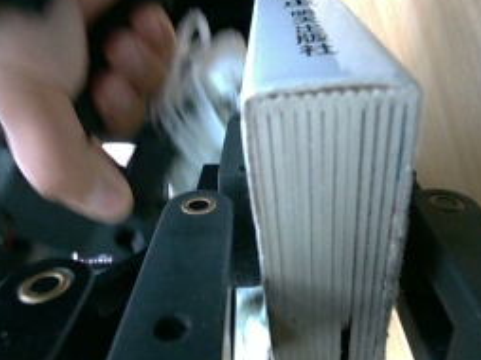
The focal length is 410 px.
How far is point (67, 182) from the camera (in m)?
0.15
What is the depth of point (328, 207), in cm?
6.0
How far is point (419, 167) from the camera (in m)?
0.23
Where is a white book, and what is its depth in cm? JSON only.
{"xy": [330, 90], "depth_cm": 5.2}
